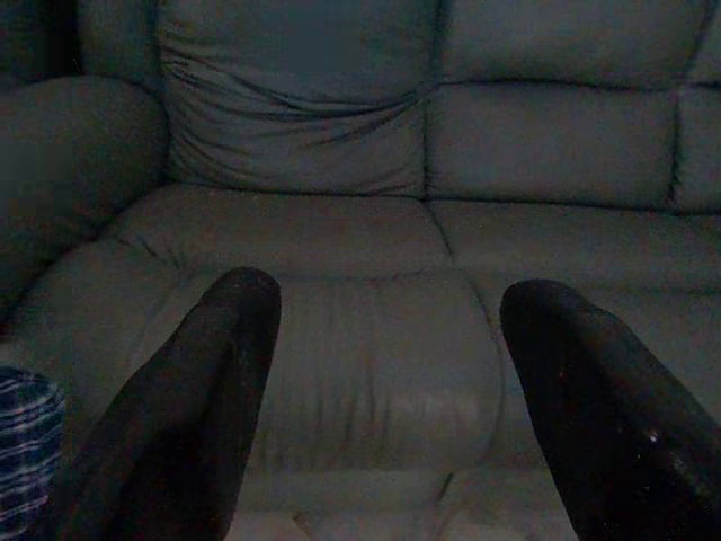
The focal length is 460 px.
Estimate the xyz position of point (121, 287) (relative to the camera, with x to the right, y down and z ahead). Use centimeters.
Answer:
(-27.4, 2.2, 51.2)

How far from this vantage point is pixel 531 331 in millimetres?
90

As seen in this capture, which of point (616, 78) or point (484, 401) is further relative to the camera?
point (616, 78)

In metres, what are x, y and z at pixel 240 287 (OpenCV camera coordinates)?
(-0.024, 0.004, 0.088)

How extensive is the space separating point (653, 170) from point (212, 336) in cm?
105.0

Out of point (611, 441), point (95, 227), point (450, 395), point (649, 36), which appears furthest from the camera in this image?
point (649, 36)

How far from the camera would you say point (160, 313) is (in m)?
0.489

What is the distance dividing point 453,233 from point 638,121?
0.478 metres

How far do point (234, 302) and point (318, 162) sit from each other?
77.0 centimetres

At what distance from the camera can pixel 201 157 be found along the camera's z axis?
0.810 metres

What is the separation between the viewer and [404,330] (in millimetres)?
517

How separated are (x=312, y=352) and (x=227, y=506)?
417 millimetres

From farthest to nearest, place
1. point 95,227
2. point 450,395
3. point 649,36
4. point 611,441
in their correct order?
point 649,36
point 95,227
point 450,395
point 611,441

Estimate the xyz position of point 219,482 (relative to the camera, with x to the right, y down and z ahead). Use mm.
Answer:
(-21, 31, 65)

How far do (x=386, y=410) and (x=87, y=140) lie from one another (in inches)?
21.77

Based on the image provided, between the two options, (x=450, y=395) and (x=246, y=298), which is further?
(x=450, y=395)

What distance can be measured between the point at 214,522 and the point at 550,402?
59mm

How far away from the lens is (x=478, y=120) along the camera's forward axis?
0.877 m

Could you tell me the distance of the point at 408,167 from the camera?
2.848ft

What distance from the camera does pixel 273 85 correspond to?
0.786 meters

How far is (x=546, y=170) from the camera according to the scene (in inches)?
34.85

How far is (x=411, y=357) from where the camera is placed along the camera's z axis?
1.620 ft

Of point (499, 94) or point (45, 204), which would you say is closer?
point (45, 204)
